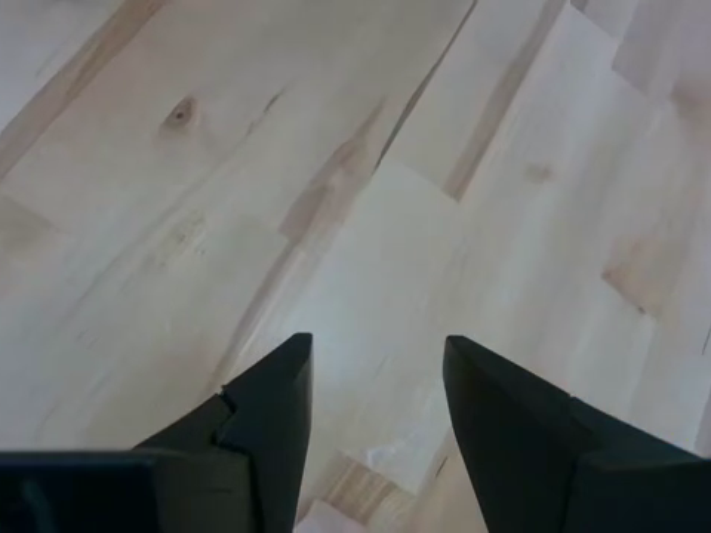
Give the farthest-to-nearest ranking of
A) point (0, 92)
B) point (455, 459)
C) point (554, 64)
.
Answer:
point (554, 64) > point (455, 459) > point (0, 92)

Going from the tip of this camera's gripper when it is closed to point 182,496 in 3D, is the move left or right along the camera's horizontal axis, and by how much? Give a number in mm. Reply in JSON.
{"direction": "left", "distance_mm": 20}

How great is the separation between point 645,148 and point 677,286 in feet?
0.275

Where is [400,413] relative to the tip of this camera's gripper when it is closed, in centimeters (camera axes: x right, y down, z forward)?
(1.4, 4.6, 10.5)

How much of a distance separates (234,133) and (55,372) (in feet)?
0.396

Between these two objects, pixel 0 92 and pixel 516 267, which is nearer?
pixel 0 92

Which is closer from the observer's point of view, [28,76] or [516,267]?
[28,76]

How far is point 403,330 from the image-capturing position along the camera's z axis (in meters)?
0.222

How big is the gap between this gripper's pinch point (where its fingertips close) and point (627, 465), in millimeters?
63

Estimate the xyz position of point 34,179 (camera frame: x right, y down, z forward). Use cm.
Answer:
(-12.6, -3.4, 18.2)

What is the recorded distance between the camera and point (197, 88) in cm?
21.0

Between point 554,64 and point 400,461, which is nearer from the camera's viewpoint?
point 400,461

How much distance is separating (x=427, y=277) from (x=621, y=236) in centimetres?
12.6

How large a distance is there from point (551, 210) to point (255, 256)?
6.34 inches

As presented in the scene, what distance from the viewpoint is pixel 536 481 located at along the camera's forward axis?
0.067 m

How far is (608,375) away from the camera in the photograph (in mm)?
256

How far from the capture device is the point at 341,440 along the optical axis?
8.03 inches

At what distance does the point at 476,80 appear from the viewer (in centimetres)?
26.1

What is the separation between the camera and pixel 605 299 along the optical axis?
0.264 m

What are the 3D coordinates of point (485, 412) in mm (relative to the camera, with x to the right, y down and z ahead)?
(22, 25, 83)

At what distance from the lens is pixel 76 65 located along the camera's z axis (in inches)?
7.66

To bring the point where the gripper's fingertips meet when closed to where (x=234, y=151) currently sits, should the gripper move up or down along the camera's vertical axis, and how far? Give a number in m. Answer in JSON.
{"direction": "up", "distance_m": 0.071}

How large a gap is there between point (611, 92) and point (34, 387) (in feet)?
1.088

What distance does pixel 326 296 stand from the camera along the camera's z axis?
21.3 centimetres

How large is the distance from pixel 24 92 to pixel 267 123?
98 mm

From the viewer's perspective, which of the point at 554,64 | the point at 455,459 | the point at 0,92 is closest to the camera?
the point at 0,92

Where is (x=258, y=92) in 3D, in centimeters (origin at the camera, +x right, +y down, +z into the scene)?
(-4.5, -8.0, 21.9)
